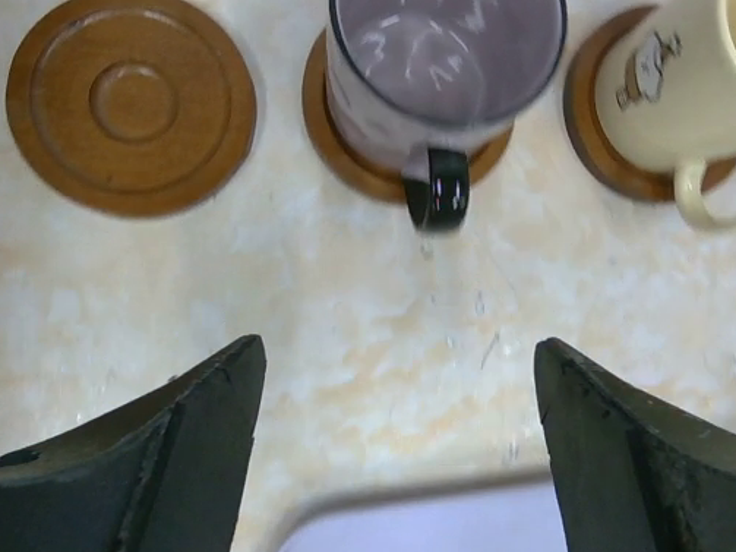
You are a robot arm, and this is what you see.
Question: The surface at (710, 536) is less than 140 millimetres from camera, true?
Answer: Yes.

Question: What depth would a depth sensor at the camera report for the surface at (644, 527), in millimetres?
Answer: The surface at (644, 527) sits about 81 millimetres away.

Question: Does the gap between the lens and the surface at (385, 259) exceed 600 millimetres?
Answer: No.

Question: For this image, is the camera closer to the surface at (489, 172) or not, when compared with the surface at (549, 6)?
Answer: No.

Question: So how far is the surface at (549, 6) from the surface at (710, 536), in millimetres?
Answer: roughly 199 millimetres

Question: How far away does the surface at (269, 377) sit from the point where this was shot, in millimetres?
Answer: That's 280 millimetres.

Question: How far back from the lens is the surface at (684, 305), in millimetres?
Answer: I'd say 308 millimetres.

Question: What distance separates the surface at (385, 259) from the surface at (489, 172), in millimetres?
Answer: About 69 millimetres apart.

